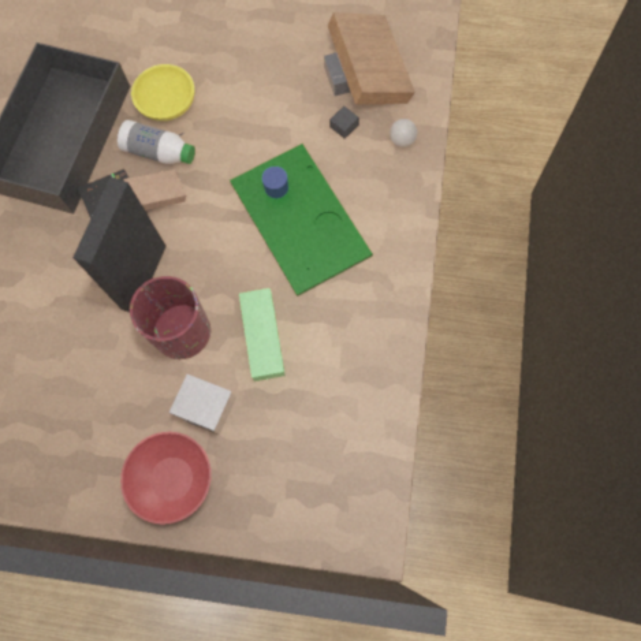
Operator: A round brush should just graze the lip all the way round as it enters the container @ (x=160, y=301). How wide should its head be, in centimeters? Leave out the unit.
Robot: 8.4
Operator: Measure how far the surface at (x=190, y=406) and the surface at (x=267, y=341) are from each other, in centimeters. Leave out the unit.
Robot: 14.0
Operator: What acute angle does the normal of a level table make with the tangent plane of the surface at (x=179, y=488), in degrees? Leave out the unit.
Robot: 88
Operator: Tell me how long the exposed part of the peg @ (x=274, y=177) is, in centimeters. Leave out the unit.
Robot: 3.1
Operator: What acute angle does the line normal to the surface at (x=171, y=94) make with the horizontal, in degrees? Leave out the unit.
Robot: 90
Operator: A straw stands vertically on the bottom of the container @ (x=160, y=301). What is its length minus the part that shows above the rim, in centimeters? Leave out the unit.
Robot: 10.2
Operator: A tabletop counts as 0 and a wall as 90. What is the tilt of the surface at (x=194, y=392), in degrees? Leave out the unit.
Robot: 0
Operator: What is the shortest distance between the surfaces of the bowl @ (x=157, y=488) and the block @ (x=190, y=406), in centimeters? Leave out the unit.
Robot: 1.8
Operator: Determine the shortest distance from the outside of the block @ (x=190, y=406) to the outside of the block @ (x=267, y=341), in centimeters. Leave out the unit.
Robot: 3.5
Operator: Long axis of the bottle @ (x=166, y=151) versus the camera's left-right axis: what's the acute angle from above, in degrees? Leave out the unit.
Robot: 19
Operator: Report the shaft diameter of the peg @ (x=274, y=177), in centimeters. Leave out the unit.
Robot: 3.8
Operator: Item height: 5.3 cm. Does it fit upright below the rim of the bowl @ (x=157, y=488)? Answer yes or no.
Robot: no
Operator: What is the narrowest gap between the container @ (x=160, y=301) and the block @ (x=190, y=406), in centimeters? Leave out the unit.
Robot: 3.4
